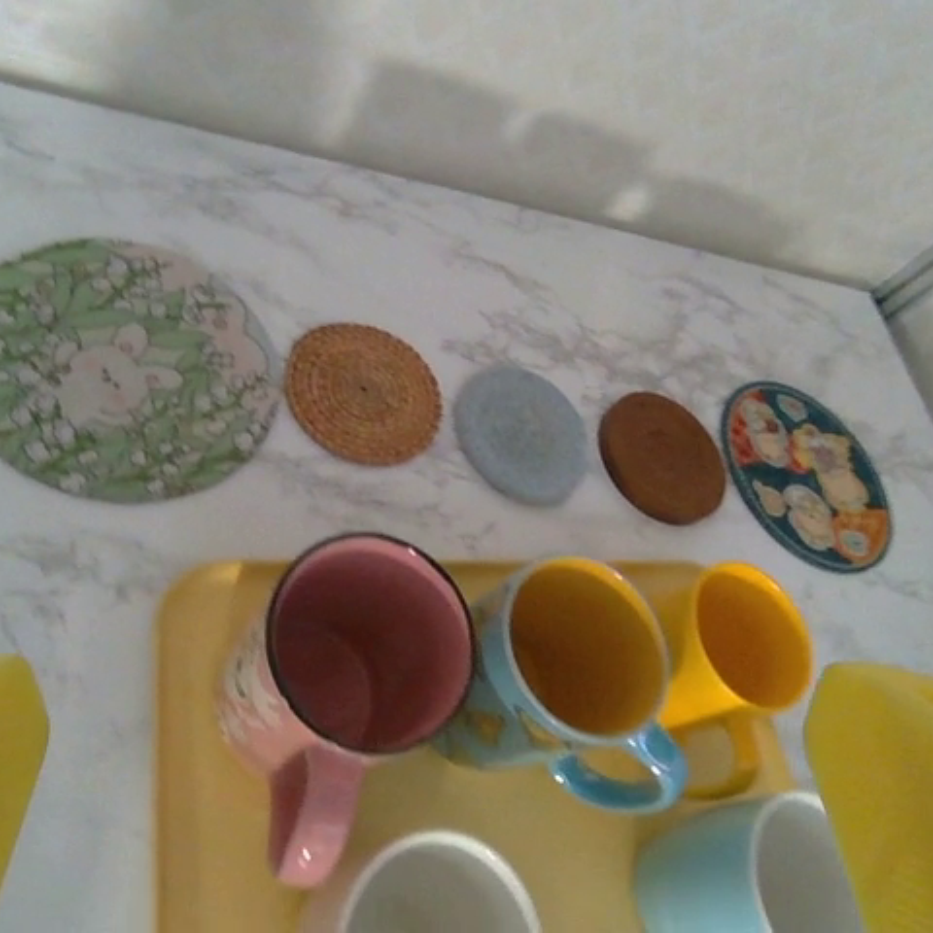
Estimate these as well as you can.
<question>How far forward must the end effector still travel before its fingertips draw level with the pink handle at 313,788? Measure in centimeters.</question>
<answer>About 10.7 cm along the axis.</answer>
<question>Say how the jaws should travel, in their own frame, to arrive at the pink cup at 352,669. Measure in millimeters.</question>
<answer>It's 39 mm left, 216 mm down and 223 mm forward.</answer>
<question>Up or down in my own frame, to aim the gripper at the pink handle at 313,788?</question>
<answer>You'd move down.</answer>
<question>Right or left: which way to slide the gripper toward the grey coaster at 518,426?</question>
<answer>Right, I think.</answer>
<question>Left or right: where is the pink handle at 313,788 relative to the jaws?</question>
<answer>I'd say left.</answer>
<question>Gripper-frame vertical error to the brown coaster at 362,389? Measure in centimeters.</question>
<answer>It's 13.0 cm down.</answer>
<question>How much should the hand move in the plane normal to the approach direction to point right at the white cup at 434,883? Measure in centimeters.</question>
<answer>Go 0.4 cm right and 22.4 cm down.</answer>
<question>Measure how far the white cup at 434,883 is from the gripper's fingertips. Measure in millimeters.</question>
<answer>About 251 mm straight-line.</answer>
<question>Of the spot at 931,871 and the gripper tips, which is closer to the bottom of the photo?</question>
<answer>The spot at 931,871 is nearer the bottom of the photo than the gripper tips.</answer>
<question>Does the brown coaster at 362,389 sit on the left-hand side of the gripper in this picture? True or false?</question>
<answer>True</answer>
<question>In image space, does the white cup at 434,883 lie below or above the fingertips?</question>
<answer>In the photo, the white cup at 434,883 is below the fingertips.</answer>
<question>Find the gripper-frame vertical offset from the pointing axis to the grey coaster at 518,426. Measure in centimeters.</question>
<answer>Shift 16.8 cm down.</answer>
